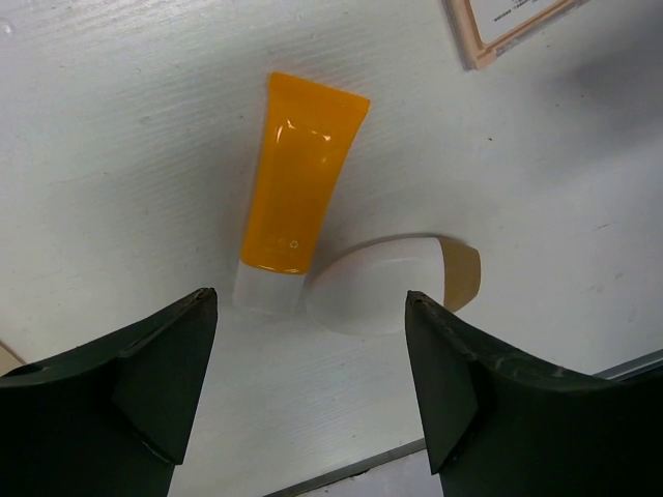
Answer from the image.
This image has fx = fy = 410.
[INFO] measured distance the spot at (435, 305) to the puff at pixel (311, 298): 0.113 meters
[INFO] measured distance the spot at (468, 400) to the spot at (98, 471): 0.073 meters
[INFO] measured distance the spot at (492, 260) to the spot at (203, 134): 0.185 meters
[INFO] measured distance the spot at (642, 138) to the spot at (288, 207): 0.207 meters
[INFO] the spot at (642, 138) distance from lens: 0.229 meters
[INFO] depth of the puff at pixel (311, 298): 0.230 meters
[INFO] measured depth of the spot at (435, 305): 0.125 meters
